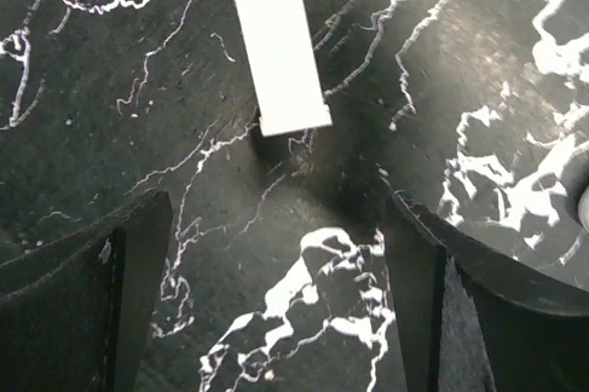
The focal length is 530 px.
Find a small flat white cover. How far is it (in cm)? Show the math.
Position in the image: (277, 44)
Edges: (246, 50), (310, 38)
Apparent span = √((310 − 246)² + (50 − 38)²) = 65 px
Real span ≈ 2.4 cm
Depth = focal length × real span / apparent span = 530 × 2.4 / 65 = 19.6 cm
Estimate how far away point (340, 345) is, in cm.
21.6
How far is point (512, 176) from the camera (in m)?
0.190
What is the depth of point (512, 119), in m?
0.186
